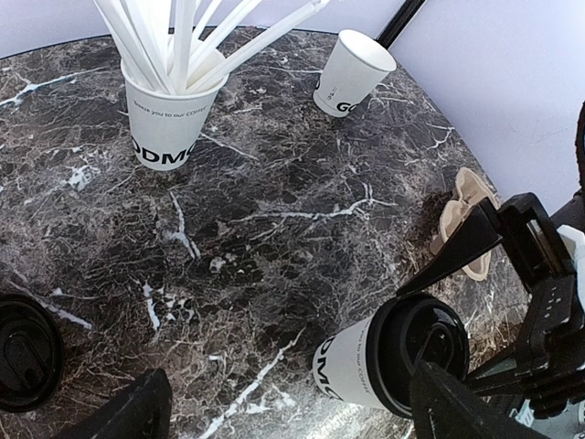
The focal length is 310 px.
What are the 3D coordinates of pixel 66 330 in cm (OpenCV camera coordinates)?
(-17.2, 8.6, 19.5)

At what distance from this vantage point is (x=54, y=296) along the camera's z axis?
20.2 centimetres

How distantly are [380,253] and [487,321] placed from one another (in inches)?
8.60

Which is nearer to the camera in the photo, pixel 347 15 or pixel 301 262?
pixel 301 262

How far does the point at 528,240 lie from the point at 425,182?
353 mm

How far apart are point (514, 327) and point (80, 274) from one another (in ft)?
1.942

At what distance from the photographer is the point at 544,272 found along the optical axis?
0.121 metres

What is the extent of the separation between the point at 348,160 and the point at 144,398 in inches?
14.91

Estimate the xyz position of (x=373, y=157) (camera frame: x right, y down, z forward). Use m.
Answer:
(0.127, -0.090, 0.432)

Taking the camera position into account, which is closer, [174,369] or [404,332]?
[404,332]

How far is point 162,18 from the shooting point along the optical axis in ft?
0.671

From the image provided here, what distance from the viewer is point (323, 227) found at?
33.9 cm

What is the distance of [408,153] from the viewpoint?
0.478 m

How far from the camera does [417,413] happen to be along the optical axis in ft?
0.277

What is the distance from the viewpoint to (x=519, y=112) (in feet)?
1.763

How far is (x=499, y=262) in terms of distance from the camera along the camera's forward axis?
457 mm

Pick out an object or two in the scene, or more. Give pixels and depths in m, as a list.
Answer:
- coffee (348, 371): 0.194 m

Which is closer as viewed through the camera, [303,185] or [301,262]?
[301,262]
